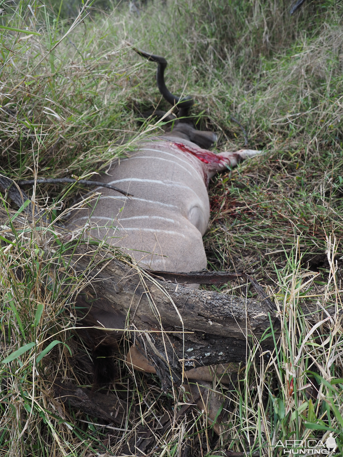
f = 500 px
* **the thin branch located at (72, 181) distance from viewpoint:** 2555 mm
